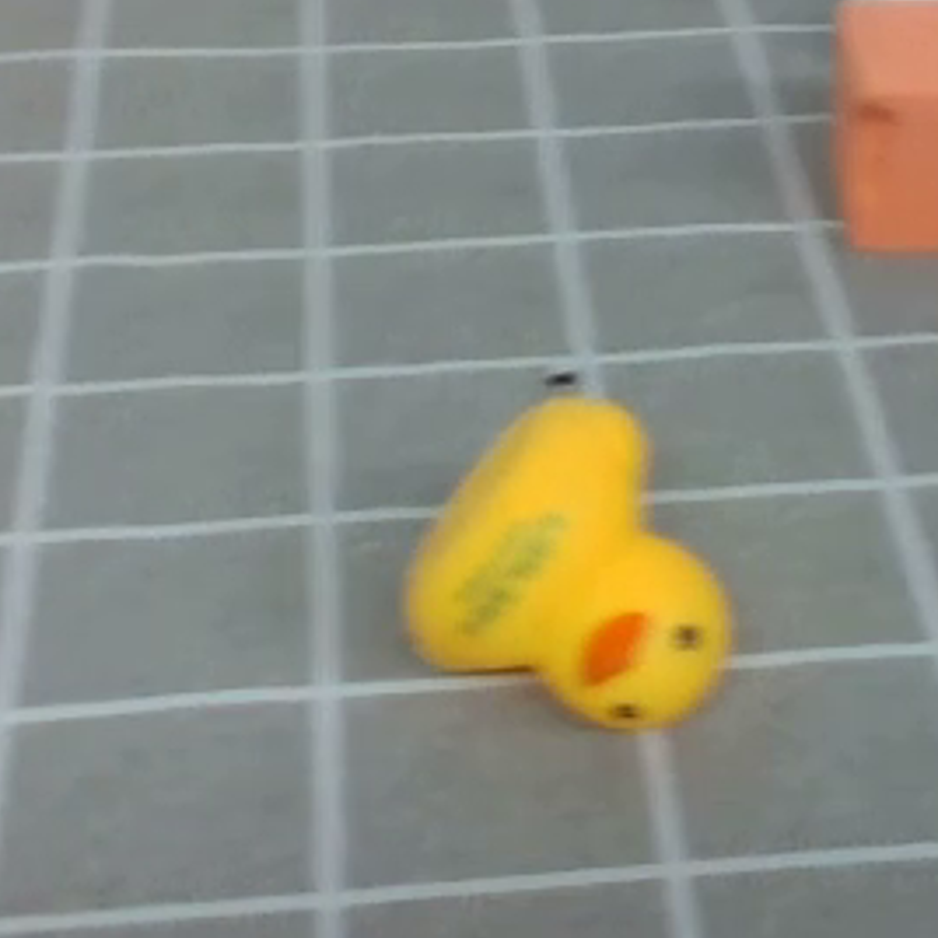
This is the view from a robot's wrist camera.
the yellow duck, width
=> 1.8 in.
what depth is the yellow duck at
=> 12.2 in.
